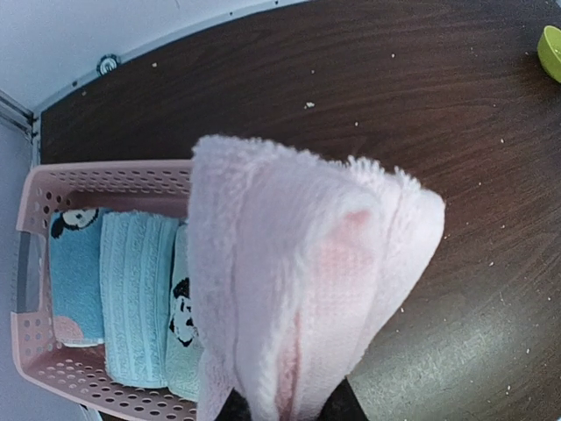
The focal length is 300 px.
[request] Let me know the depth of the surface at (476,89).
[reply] Its depth is about 319 mm.
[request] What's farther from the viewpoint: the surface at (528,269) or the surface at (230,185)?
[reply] It's the surface at (528,269).
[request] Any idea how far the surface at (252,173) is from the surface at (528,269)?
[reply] Around 372 mm.
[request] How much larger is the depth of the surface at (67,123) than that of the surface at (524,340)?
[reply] Roughly 54 mm.
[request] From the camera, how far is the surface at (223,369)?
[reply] About 72 mm from the camera.
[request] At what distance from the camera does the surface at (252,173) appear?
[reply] Depth: 70 mm.
